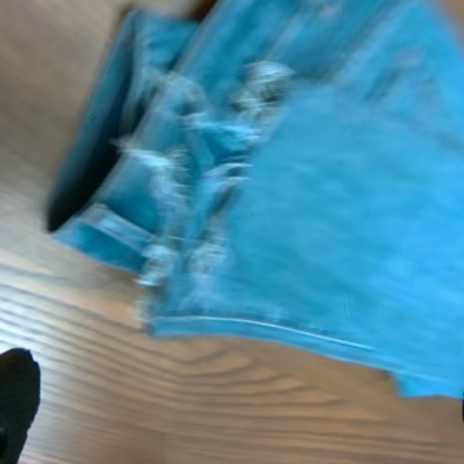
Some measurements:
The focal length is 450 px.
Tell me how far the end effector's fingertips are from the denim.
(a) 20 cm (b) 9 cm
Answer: (a) 20 cm
